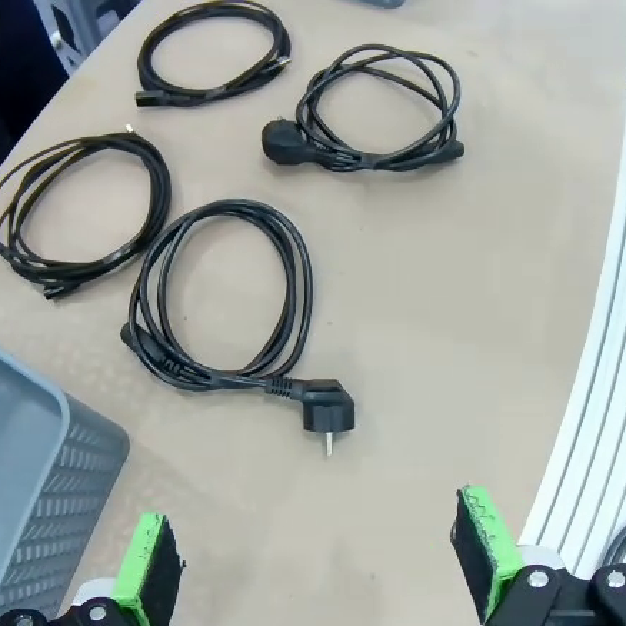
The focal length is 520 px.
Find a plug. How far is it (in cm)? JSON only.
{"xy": [326, 403], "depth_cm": 35.9}
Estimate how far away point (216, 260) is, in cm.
42.3
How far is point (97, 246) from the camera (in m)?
0.430
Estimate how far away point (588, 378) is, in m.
0.544
